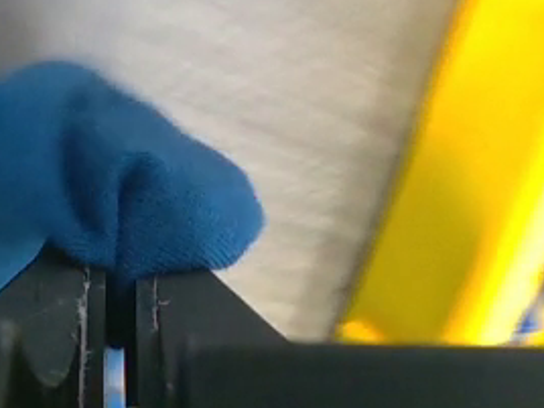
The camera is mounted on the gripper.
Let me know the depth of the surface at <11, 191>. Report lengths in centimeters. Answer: 11.6 cm
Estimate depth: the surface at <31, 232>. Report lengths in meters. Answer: 0.114 m
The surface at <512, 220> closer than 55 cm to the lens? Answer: Yes
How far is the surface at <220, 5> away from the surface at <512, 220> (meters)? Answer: 0.106 m
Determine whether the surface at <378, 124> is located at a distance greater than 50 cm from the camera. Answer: No
